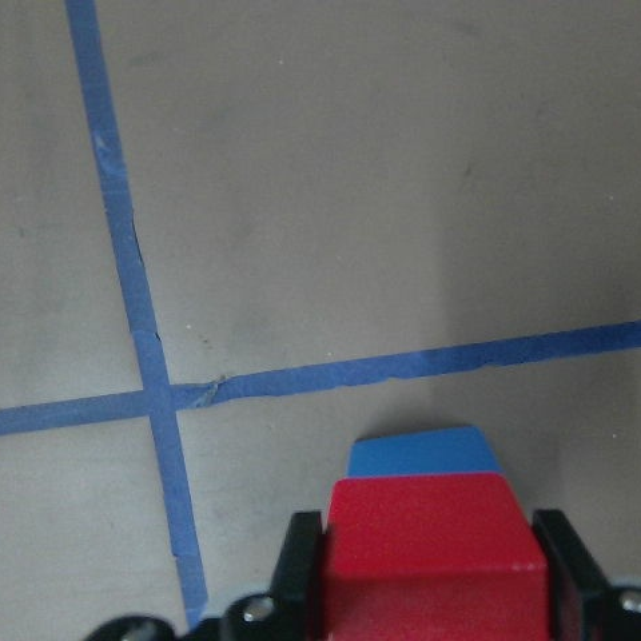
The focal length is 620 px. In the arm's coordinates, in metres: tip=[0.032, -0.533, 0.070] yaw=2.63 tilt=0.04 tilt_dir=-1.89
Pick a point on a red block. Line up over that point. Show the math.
Red block: pixel (436, 557)
Where the gripper would land: (426, 544)
Error right in the picture: about 0.001 m
Error up in the picture: about 0.008 m (as if seen from straight overhead; perspective puts the point's pixel below the landing spot)
Picture right, in the arm's axes = (cos(yaw), sin(yaw)) = (cos(2.63), sin(2.63)) = (-0.872, 0.490)
Picture up, in the arm's axes = (-sin(yaw), cos(yaw)) = (-0.490, -0.872)
Move = error right * picture right + error up * picture up = 0.001 * (-0.872, 0.490) + 0.008 * (-0.490, -0.872) = (-0.005, -0.006) m
New position = tip + move = (0.032, -0.533) + (-0.005, -0.006) = (0.027, -0.539) m
Length of the move = sqrt((-0.005)^2 + (-0.006)^2) = 0.008 m
Lined up to begin with (within 0.02 m)? 0.008 < 0.02, so yes
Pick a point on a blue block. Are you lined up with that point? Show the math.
Blue block: pixel (453, 450)
Where the gripper would land: (426, 544)
Error right in the picture: about 0.013 m
Error up in the picture: about 0.010 m
Picture right, in the arm's axes = (cos(yaw), sin(yaw)) = (cos(2.63), sin(2.63)) = (-0.872, 0.490)
Picture up, in the arm's axes = (-sin(yaw), cos(yaw)) = (-0.490, -0.872)
Move = error right * picture right + error up * picture up = 0.013 * (-0.872, 0.490) + 0.010 * (-0.490, -0.872) = (-0.016, -0.002) m
New position = tip + move = (0.032, -0.533) + (-0.016, -0.002) = (0.016, -0.535) m
Length of the move = sqrt((-0.016)^2 + (-0.002)^2) = 0.016 m
Lined up (within 0.02 m)? 0.016 < 0.02, so yes
